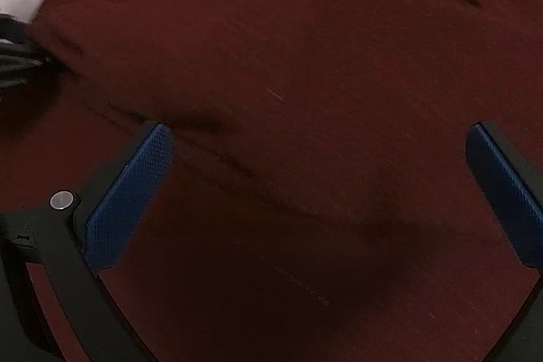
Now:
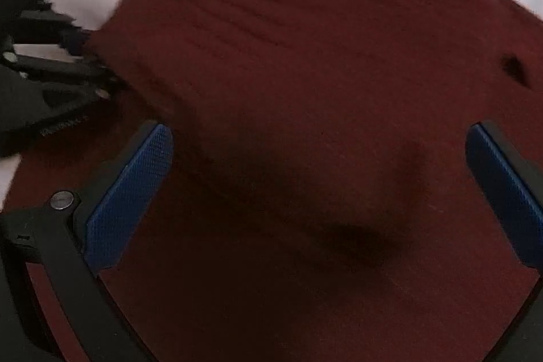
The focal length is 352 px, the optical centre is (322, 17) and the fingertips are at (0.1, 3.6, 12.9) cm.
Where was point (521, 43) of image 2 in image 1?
out of view
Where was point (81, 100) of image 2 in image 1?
[19, 65]
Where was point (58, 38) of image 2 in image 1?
[4, 33]
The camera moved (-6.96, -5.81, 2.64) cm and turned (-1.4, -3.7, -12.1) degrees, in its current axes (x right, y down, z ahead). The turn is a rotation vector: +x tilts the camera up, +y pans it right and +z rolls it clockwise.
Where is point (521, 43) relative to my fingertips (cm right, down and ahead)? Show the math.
Match in image 1: out of view, so can't triangulate
Estimated depth ≈ 21.7 cm
Right of the camera ≈ 13.9 cm
Down from the camera ≈ 1.8 cm
Offset = (right, down, depth) - fingertips = (13.9, 1.8, 21.7) - (0.1, 3.6, 12.9) = (13.8, -1.8, 8.8) cm
Between the fingers? no
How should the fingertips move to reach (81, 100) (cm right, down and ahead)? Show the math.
Match in image 1: (19, 65)
Lens distortion: too large to triangulate
Estimated depth ≈ 14.0 cm
Right of the camera ≈ -11.9 cm
Down from the camera ≈ 4.1 cm
Offset = (right, down, depth) - fingertips = (-11.9, 4.1, 14.0) - (0.1, 3.6, 12.9) = (-12.0, 0.5, 1.1) cm
Between the fingers? no
